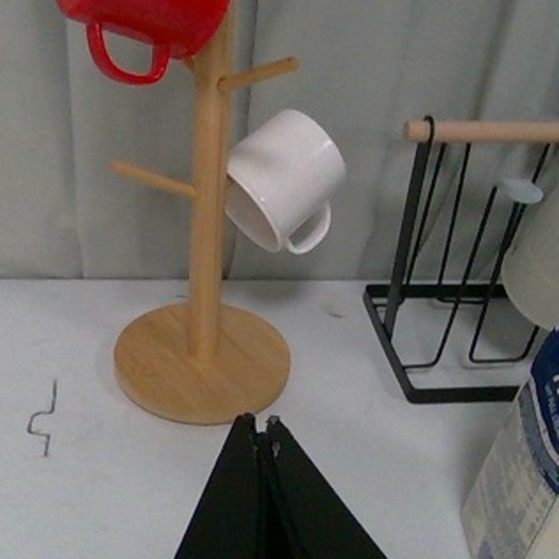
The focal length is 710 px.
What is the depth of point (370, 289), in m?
0.58
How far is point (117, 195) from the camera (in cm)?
54.0
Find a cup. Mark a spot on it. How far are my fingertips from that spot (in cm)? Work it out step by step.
Where the fingertips would meet: pixel (242, 421), depth ≈ 10.2 cm
Cup: pixel (289, 165), depth ≈ 43.7 cm
Forward = object depth − fingertip depth = 43.7 − 10.2 = 33.5 cm
Right of the fingertips ≈ 5.9 cm
Down from the fingertips ≈ -8.8 cm
Straight-line distance = √(forward² + right² + down²) = √(33.5² + 5.9² + (-8.8)²) = 35.1 cm
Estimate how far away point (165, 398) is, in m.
0.47
